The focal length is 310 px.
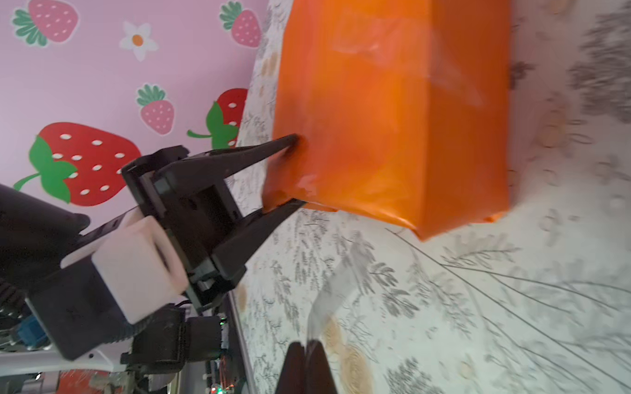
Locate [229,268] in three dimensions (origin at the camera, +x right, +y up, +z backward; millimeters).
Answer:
(-53, -41, -193)

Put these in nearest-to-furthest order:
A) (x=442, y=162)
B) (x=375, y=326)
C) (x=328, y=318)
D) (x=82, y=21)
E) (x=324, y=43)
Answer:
(x=442, y=162)
(x=324, y=43)
(x=375, y=326)
(x=328, y=318)
(x=82, y=21)

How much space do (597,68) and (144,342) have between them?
1.673 feet

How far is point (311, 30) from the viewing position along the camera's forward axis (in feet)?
0.64

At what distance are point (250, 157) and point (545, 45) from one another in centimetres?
16.8

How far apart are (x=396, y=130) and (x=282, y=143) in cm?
9.7

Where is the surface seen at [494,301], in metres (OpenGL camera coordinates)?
(0.090, -0.049, -0.163)

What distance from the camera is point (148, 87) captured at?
0.60m

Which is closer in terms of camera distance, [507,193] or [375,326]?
[507,193]

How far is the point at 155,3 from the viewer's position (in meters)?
0.55

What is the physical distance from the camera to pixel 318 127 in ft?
0.59

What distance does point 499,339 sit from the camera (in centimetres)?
15.9

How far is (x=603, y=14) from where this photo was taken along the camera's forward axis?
134 mm

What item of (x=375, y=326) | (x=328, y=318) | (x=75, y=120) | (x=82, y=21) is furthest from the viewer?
(x=75, y=120)

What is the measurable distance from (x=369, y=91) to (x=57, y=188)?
71.6cm

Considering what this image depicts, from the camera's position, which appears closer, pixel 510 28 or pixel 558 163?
pixel 558 163

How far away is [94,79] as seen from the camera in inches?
22.08

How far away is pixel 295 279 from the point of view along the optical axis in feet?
1.16

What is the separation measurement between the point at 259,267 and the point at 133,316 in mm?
333

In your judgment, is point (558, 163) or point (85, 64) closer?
point (558, 163)

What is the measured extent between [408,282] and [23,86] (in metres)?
0.69

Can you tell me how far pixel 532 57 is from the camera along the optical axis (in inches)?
6.21

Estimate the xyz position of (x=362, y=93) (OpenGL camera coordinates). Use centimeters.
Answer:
(2.2, 4.6, -14.8)
